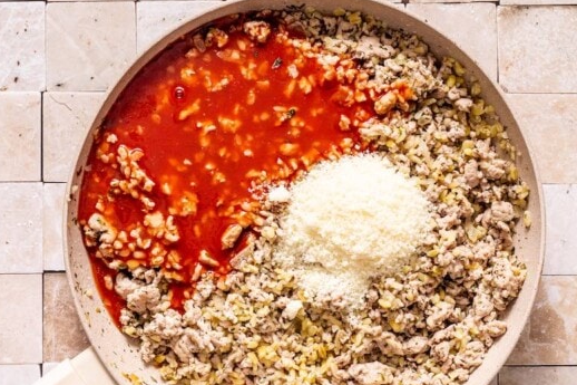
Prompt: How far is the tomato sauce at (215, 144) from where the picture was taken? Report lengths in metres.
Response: 0.670 m.

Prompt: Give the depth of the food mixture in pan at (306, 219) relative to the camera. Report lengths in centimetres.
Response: 66.1 cm.

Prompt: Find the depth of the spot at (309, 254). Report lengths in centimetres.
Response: 66.8 cm.

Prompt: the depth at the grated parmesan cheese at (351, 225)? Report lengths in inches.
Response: 25.8 in.

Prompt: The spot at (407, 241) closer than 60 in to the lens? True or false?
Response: True.

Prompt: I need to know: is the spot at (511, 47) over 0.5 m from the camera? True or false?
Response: True.

